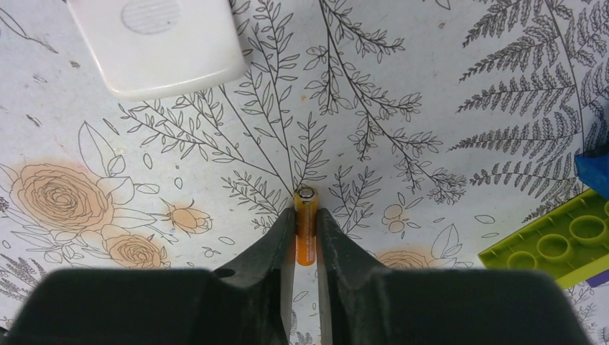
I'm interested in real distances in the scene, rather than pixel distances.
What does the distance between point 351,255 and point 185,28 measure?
0.292 feet

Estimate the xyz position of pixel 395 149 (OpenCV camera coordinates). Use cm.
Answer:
(3.8, -1.1, 13.3)

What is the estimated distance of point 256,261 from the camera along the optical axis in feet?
0.274

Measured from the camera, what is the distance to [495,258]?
0.167 m

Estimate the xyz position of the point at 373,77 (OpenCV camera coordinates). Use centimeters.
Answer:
(2.4, -3.7, 11.5)

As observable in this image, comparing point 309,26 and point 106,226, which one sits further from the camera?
point 106,226

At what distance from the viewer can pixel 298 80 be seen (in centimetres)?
11.5

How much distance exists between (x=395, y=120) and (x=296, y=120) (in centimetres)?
4.0

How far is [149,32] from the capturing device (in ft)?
0.332

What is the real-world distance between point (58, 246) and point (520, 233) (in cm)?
23.8

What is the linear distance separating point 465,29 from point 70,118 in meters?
0.150

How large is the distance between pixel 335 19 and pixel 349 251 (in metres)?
0.076

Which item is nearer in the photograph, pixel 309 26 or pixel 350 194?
pixel 309 26

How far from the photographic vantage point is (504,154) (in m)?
0.137

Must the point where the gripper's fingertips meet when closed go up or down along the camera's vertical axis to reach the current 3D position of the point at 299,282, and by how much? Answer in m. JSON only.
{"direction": "down", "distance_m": 0.043}

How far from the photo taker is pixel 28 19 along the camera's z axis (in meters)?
0.100

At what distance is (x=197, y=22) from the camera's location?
101 millimetres

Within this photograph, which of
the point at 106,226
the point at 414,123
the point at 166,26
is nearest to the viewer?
the point at 166,26

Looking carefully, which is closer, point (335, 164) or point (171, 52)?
point (171, 52)

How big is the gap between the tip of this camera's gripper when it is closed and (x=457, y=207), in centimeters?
7.5

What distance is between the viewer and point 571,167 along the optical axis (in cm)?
14.2

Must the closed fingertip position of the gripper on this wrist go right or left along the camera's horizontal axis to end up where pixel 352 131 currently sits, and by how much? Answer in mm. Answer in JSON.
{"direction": "right", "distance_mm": 19}

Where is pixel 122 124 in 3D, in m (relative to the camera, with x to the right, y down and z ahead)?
(-0.073, -0.020, 0.121)

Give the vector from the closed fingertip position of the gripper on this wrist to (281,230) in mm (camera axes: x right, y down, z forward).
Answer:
(-9, 1, -38)

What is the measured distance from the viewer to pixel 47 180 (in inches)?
5.25

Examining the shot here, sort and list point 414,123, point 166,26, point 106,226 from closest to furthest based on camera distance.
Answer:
point 166,26, point 414,123, point 106,226

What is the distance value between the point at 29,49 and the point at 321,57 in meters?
0.100
